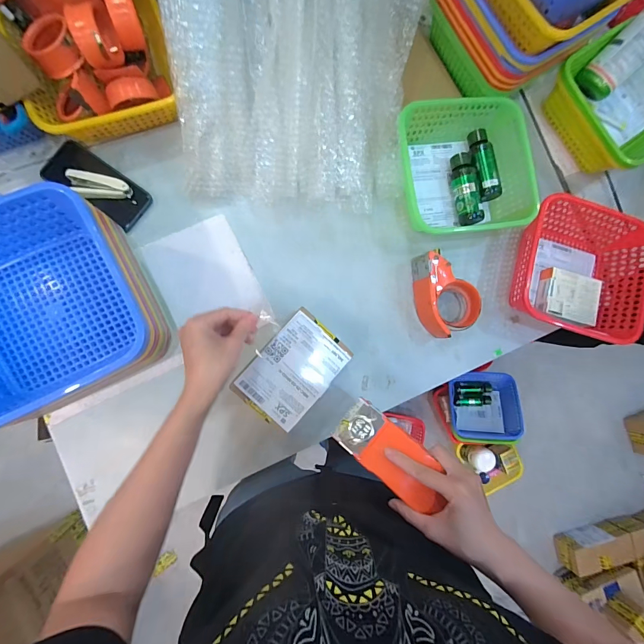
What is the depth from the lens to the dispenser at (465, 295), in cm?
59.6
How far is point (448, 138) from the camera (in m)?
0.566
